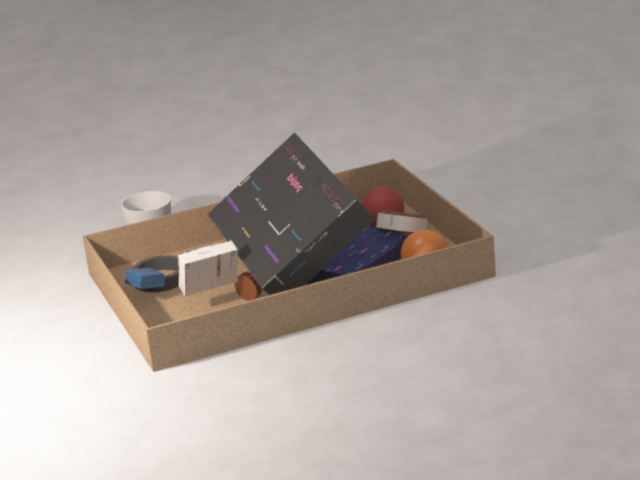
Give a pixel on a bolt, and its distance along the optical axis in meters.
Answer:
(247,287), 2.648 meters

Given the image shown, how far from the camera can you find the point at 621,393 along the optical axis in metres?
2.292

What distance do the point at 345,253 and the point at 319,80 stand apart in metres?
1.000

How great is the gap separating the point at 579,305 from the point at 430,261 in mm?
251

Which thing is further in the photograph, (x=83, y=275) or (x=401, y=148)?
(x=401, y=148)

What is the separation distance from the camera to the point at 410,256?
2636mm

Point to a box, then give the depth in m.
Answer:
[208, 268], 2.602 m

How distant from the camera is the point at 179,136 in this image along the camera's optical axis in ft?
11.121

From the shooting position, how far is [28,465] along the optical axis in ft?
7.452

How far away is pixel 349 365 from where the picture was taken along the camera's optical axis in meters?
2.440

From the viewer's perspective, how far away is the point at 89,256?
2.771 metres

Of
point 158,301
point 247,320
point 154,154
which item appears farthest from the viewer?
point 154,154

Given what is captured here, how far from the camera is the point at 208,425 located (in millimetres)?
2322

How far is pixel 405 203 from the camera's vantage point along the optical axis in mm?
2957

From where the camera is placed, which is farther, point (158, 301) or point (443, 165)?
point (443, 165)

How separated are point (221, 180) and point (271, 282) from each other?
2.086ft

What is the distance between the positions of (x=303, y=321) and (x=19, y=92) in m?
1.460

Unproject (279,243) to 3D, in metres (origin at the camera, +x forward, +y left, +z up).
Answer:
(2.593, 0.066, -0.006)

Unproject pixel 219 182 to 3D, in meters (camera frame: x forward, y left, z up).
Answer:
(3.141, 0.198, 0.113)
